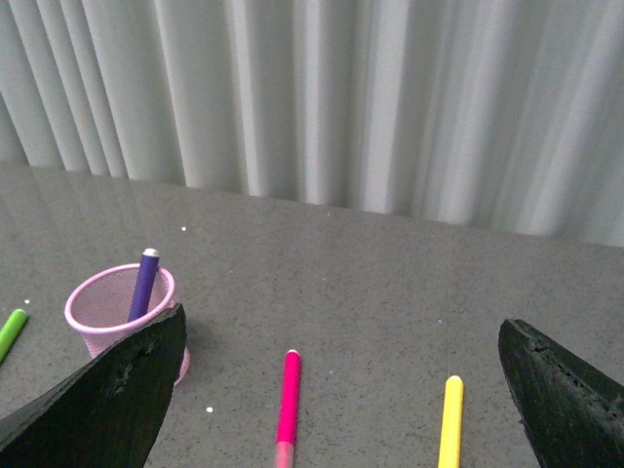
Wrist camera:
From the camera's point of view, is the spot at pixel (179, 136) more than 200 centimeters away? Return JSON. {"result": false}
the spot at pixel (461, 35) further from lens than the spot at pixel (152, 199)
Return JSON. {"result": false}
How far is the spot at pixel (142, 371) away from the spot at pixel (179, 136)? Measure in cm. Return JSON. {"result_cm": 69.2}
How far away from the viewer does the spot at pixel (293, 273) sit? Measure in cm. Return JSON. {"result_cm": 52.0}
